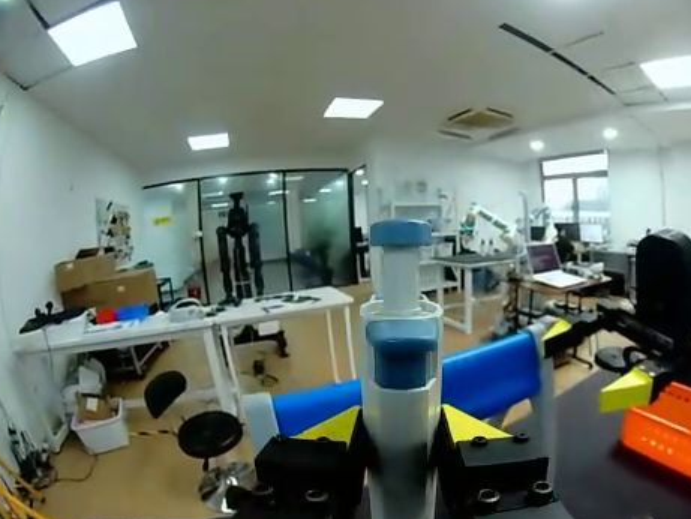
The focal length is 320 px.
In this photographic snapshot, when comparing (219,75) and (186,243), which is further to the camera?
(186,243)

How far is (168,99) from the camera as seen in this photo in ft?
8.623

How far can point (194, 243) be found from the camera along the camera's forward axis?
17.437ft

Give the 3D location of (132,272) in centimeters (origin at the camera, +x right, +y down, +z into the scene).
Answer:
(-228.2, 6.9, 283.1)

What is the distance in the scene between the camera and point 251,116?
3.580 meters

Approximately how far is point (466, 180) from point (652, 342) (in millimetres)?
5464

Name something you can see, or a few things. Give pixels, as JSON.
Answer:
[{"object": "pipette", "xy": [399, 350]}]

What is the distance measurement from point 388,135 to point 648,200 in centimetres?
435.2

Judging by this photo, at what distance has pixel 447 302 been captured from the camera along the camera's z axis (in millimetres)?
4310

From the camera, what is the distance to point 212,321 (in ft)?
5.163

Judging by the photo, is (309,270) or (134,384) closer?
(134,384)

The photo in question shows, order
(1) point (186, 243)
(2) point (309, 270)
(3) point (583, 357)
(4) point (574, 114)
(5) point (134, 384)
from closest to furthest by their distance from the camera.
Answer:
(3) point (583, 357) → (5) point (134, 384) → (4) point (574, 114) → (1) point (186, 243) → (2) point (309, 270)

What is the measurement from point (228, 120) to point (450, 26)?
2.882 meters

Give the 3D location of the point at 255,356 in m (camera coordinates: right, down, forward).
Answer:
(-0.911, 0.925, 2.959)

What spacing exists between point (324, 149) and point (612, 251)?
517.8 cm

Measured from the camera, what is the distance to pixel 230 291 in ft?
9.808

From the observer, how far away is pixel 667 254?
16.6cm

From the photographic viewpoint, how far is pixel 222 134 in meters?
4.014
